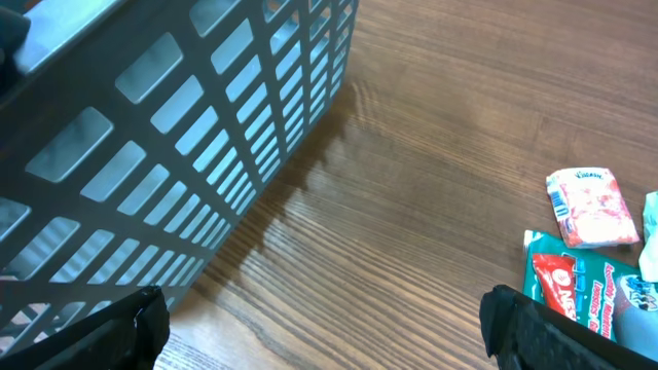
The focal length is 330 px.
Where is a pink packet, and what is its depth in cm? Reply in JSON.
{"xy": [589, 206], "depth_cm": 30.7}
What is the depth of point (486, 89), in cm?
39.1
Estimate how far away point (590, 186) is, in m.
0.314
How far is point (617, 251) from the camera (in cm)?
31.7
